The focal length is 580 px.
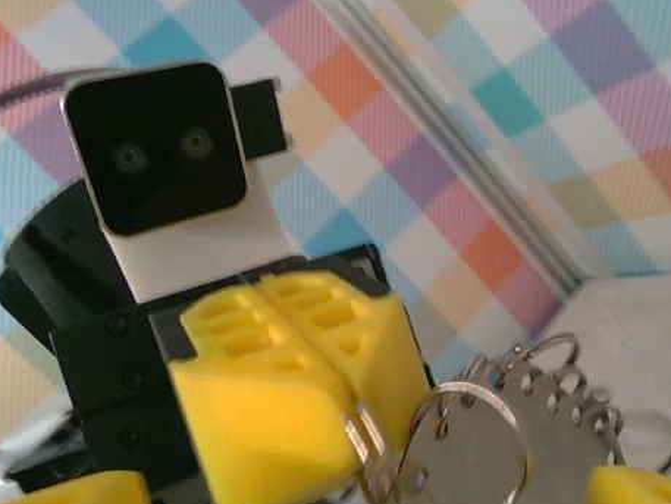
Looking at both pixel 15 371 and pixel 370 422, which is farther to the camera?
pixel 15 371

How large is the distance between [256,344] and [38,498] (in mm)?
48

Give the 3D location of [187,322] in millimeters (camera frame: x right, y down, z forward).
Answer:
(-33, 16, 130)

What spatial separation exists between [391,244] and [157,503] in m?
0.71

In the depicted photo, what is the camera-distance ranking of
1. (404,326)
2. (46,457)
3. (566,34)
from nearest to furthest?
(404,326), (46,457), (566,34)

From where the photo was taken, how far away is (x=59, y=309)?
0.22 metres

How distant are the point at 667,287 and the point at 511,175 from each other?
275 millimetres

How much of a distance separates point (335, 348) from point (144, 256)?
83 mm

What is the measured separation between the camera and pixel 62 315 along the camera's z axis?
222 mm

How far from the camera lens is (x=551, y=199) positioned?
84.3 centimetres

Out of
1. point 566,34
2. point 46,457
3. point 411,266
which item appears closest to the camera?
point 46,457

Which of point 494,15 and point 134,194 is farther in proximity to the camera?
point 494,15

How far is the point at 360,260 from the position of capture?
0.19 metres

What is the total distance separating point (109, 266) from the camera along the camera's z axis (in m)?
0.22

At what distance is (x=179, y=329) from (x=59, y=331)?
0.04m

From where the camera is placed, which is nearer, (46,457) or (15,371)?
(46,457)

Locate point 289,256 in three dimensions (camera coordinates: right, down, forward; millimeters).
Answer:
(-13, 1, 166)

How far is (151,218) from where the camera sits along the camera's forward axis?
0.529 feet

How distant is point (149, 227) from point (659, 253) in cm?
75.9

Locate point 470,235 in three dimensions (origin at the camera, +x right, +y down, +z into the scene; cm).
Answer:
(21.1, -2.5, 89.7)

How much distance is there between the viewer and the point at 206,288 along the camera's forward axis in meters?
0.17

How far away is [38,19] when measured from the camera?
0.75 m

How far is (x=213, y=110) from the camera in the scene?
0.525 ft
